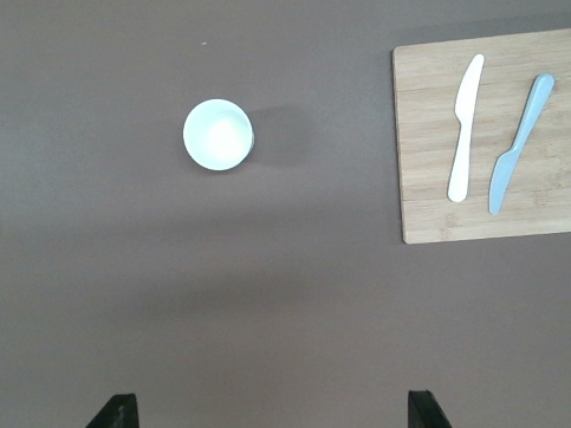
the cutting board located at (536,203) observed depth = 54.7 cm
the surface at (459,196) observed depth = 55.2 cm
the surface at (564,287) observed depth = 56.9 cm
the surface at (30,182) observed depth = 61.9 cm
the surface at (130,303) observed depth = 62.6 cm
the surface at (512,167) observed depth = 54.3 cm
